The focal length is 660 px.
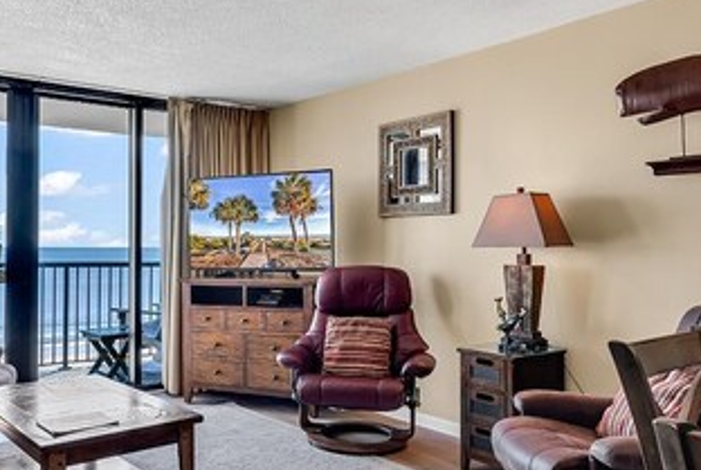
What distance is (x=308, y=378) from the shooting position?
384 cm

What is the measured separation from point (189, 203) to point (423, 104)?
6.34 feet

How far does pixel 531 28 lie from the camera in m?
3.85

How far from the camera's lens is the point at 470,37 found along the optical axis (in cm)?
397

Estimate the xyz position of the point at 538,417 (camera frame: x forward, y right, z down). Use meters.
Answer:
(2.96, 0.79, 0.78)

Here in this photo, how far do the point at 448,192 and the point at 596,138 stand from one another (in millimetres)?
999

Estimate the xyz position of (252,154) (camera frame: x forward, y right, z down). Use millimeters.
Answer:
(5750, -877, -707)

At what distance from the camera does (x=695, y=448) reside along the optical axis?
34.1 inches

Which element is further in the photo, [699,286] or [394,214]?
[394,214]

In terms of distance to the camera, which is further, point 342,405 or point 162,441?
point 342,405

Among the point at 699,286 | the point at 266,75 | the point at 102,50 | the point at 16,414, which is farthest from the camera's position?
the point at 266,75

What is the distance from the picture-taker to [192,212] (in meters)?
5.06

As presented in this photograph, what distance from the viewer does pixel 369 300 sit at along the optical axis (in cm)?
431

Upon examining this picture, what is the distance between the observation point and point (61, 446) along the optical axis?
232cm

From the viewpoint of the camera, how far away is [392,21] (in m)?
3.62

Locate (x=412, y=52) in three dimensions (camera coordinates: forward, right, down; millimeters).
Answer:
(4245, 365, -1140)

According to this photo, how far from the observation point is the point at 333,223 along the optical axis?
4.90 m

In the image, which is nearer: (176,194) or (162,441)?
(162,441)

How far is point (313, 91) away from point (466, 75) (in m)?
1.37

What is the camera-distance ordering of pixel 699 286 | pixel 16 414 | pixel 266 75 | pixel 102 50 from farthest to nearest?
pixel 266 75 > pixel 102 50 > pixel 699 286 > pixel 16 414

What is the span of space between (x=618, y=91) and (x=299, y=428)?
2615 mm

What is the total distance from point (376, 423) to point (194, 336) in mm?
1492

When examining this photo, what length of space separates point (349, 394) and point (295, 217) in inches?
61.6
